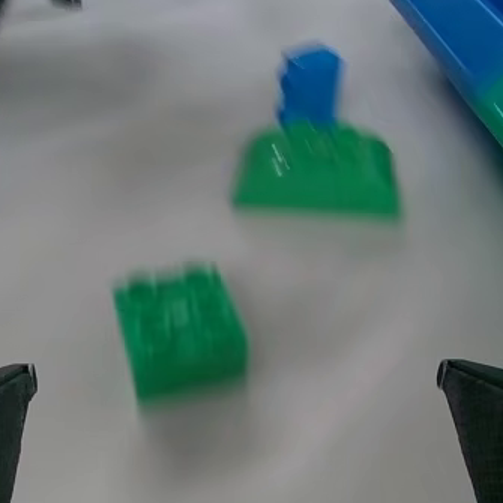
Quick one: in the image, is the small blue block near column 313, row 69 right of the green brick near column 185, row 341 or left of it?
A. right
B. left
-> A.
To head to the small blue block near column 313, row 69, should the green brick near column 185, row 341 move down or up in the image?
A. down
B. up
-> B.
Would getting the green brick near column 185, row 341 to the small blue block near column 313, row 69 involve moving it closer to the camera or farther from the camera?
A. closer
B. farther
-> B.
Is the gripper opening of 0.5 inches too narrow to fit around the green brick near column 185, row 341?
A. No
B. Yes
-> B.
